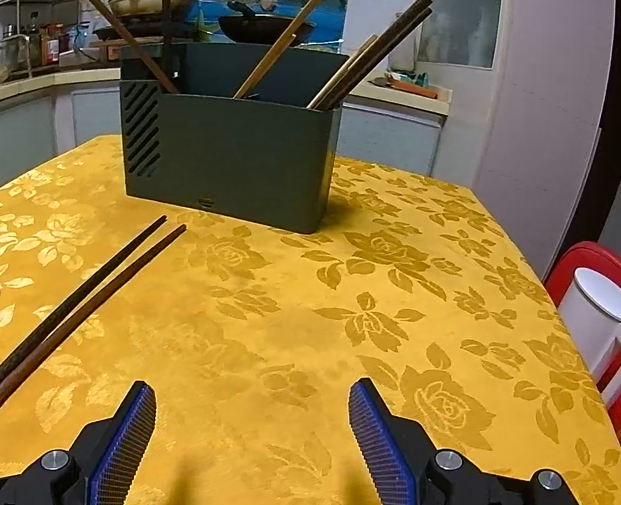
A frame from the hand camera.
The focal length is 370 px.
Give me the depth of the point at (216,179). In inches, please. Maybe 13.1 inches.
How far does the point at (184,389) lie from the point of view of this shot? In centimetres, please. Maybe 17.2 centimetres.
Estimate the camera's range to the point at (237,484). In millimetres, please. I'd estimate 134 millimetres.
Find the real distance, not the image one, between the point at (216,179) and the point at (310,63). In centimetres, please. Around 13.8 centimetres.
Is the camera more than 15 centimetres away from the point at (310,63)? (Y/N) Y
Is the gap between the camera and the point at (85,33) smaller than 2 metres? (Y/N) Y
